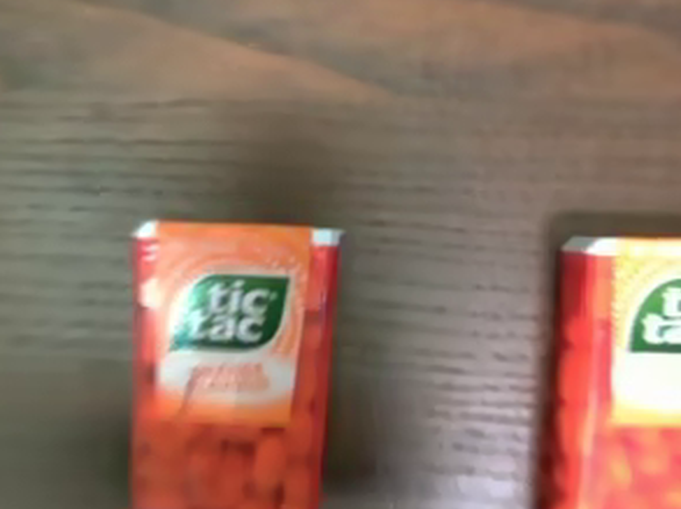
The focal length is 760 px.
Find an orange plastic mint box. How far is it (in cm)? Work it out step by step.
Position in the image: (235, 282)
Edge pixels: (137, 382), (327, 389)
Size in pixels = √((327 - 137)² + (389 - 382)²) = 190 px
Physical size ≈ 3.5 cm
Distance from the camera = focal length × physical size / size in pixels = 760 × 3.5 / 190 = 14.0 cm
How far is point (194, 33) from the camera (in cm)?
14.5
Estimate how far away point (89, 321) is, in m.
0.15
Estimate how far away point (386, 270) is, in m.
0.15
